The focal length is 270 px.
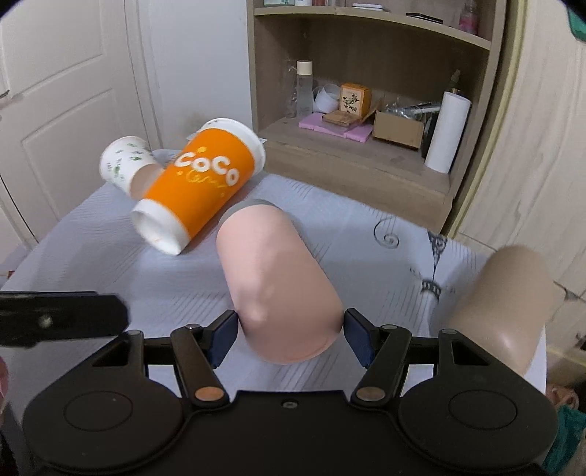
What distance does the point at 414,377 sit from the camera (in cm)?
16.1

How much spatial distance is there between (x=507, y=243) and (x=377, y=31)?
603 millimetres

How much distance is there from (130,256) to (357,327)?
0.230 meters

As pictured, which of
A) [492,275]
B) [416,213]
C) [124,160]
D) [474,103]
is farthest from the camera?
[416,213]

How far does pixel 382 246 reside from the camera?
25.1 cm

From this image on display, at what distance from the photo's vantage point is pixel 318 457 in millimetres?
39

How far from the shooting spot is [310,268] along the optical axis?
5.45 inches

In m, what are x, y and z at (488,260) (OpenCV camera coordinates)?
(0.167, 0.005, 0.185)

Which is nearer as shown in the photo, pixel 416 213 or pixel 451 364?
pixel 451 364

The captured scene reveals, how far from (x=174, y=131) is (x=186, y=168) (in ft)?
4.212

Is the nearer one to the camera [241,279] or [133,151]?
[241,279]

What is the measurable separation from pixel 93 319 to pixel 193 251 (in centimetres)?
16.2

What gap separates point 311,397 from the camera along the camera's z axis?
0.188ft

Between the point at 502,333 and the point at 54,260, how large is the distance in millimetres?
422

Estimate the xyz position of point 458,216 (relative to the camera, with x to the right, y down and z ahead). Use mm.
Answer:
(324, -72, 448)

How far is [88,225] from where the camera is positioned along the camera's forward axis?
10.73 inches

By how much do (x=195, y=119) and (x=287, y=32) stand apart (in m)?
0.780

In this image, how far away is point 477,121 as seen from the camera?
14.00 inches

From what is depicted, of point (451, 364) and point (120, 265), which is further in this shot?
point (120, 265)

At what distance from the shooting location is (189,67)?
0.940 meters

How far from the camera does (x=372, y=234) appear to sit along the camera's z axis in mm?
262

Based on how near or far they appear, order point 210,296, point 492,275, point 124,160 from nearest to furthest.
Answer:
point 492,275
point 210,296
point 124,160

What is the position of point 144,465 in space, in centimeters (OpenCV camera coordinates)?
(-2.6, 3.8, 3.3)
